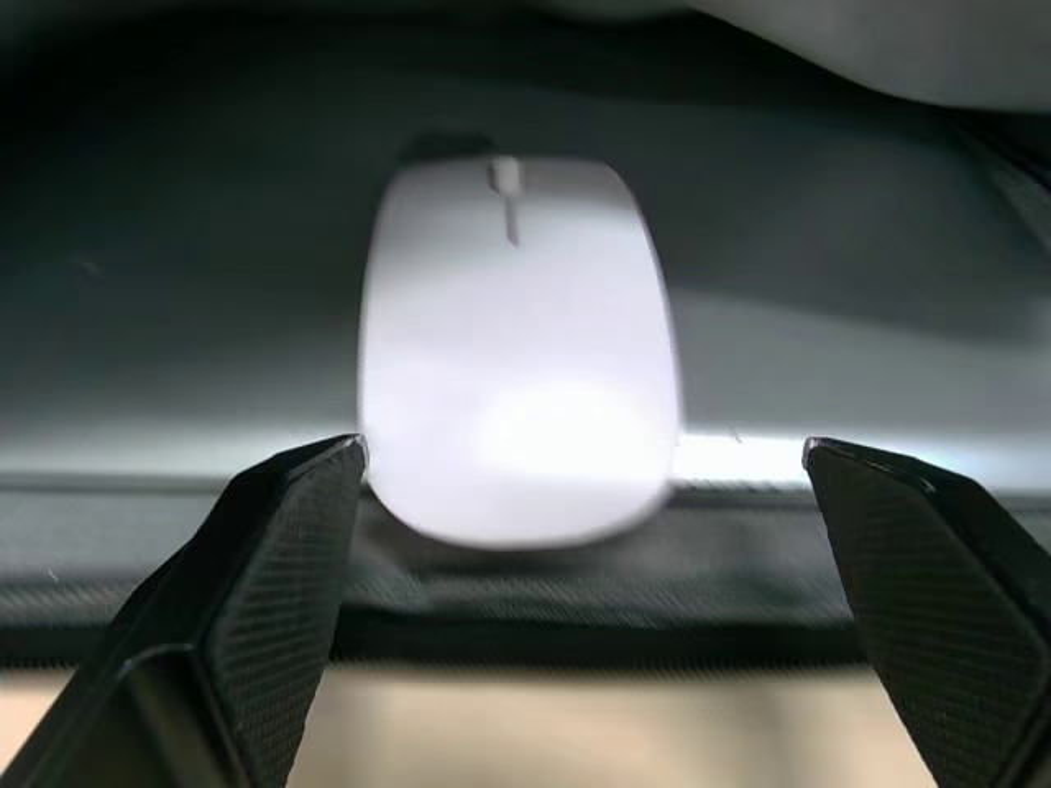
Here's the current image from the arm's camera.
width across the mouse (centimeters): 5
